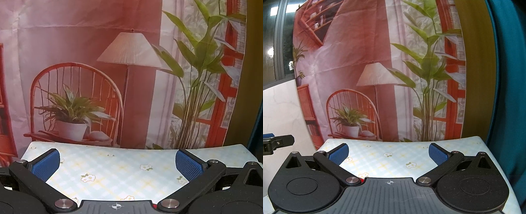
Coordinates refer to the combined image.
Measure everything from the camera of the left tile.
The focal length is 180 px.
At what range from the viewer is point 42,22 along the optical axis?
0.590m

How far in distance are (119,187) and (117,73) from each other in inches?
15.97

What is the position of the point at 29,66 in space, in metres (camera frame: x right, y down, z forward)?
(-0.419, -0.168, 0.648)

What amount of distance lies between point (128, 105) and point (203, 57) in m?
0.361

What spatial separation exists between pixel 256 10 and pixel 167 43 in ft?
1.758

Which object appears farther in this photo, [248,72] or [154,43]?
[248,72]

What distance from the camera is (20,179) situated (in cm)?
6.9

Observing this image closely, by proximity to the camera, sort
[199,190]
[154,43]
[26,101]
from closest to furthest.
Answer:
[199,190] → [154,43] → [26,101]

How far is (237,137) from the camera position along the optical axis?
84.5 cm

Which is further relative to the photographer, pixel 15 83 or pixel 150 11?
pixel 15 83

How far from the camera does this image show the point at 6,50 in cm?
61.2

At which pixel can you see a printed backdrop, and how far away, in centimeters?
(96, 41), 62.9 centimeters

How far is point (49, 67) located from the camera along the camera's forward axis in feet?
2.148

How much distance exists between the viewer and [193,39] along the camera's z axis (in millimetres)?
637

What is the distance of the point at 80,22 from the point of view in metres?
0.601

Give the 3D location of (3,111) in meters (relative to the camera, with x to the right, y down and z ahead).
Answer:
(-0.608, 0.020, 0.707)

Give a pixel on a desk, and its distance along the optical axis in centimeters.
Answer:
(115, 161), 62.0 centimeters

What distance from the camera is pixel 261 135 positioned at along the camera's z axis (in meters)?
0.729

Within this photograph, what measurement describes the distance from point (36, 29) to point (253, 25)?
3.180 feet
